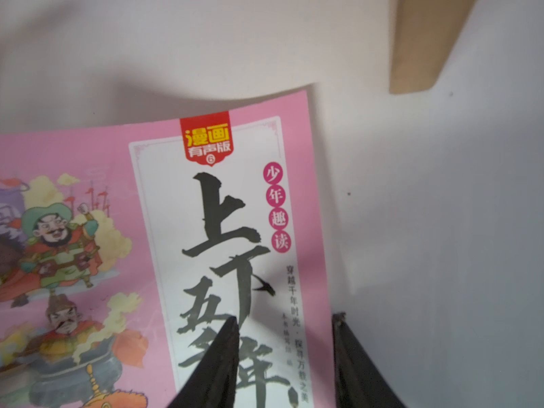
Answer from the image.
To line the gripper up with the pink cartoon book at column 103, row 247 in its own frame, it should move 8.4cm to the left and 2.1cm up.
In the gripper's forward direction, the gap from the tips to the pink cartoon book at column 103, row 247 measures 2.3cm.
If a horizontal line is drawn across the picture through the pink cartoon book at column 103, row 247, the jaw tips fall below it.
